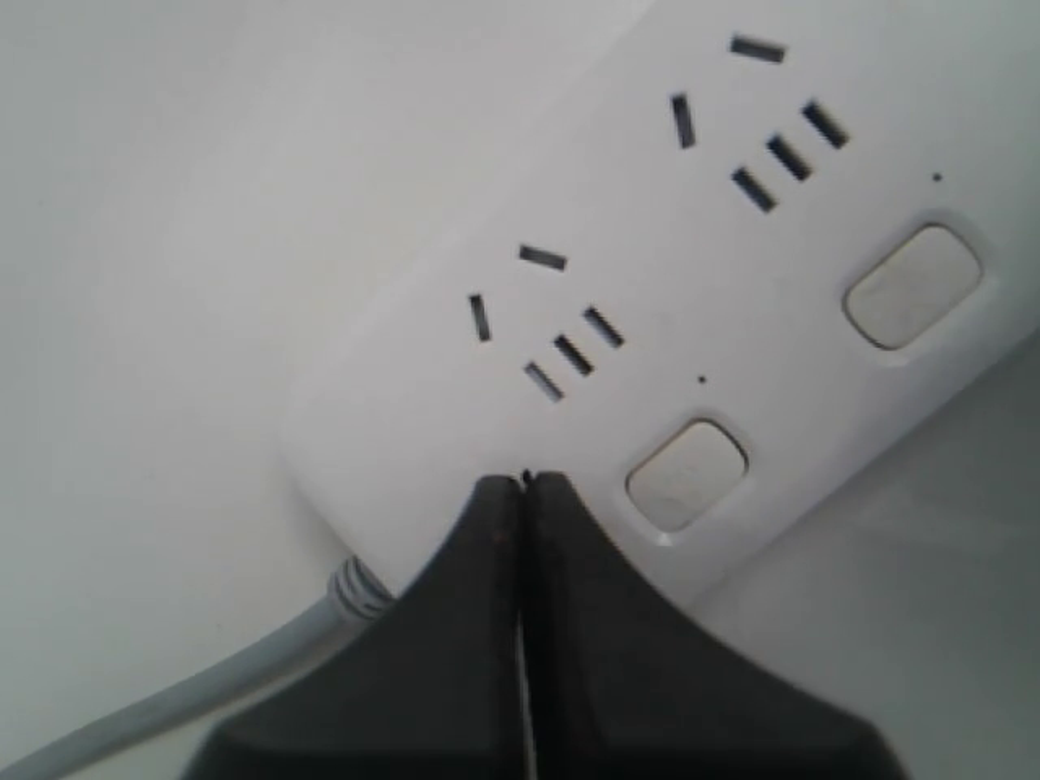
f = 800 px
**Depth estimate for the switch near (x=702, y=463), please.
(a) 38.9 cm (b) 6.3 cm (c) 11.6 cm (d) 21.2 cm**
c

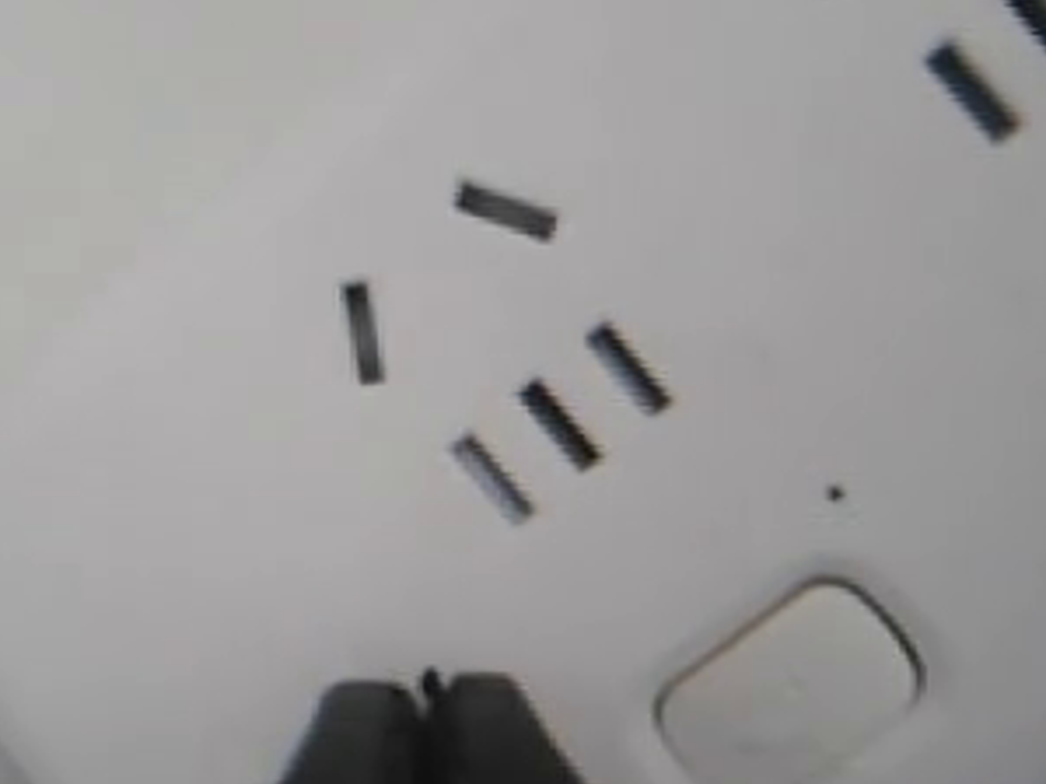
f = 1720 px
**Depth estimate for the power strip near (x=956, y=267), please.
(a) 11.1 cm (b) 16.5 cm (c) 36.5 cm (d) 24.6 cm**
a

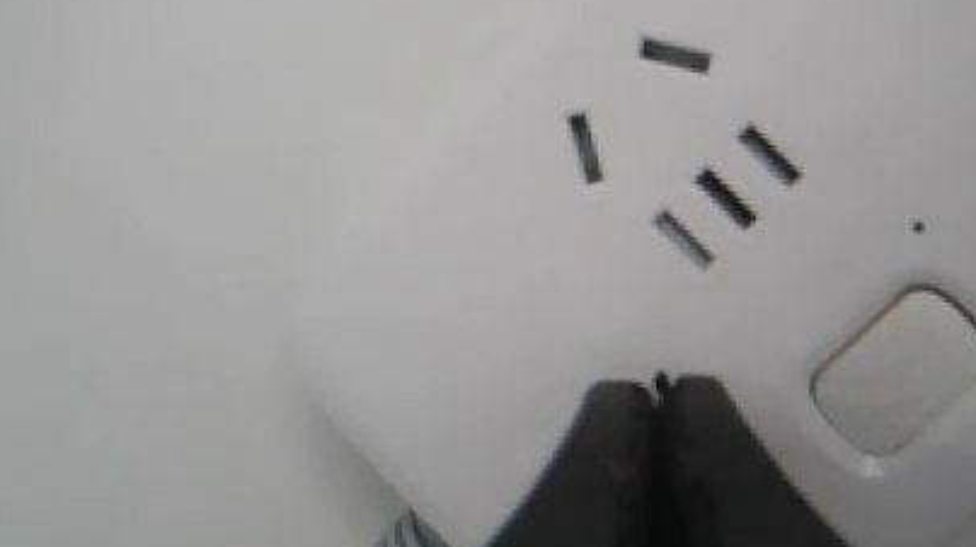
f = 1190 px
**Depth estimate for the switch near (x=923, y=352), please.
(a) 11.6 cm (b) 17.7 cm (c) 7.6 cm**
a

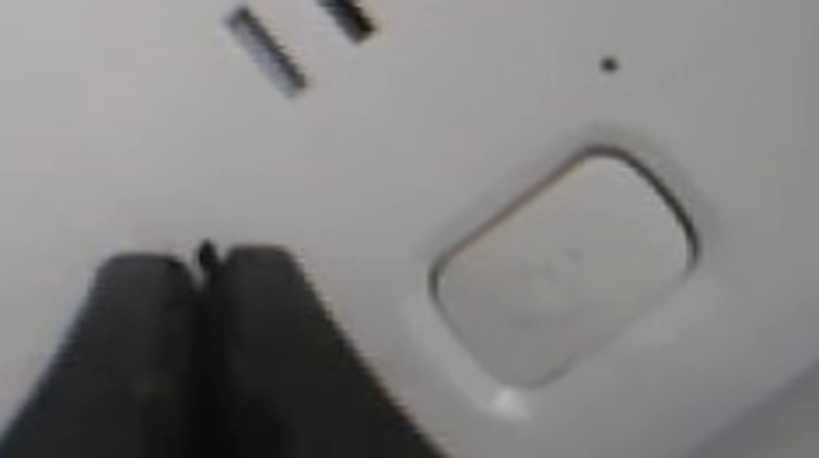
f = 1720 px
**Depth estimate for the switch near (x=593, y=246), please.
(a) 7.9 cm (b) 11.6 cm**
b

